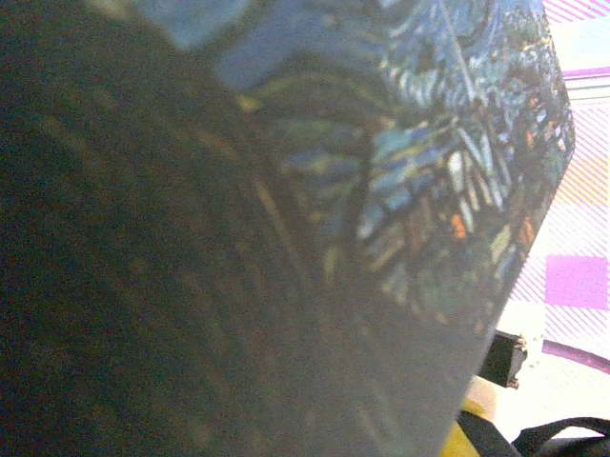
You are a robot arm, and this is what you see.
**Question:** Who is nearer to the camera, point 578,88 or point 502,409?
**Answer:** point 502,409

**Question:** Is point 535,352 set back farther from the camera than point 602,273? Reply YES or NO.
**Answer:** NO

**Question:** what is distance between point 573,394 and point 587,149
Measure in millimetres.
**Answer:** approx. 420 mm

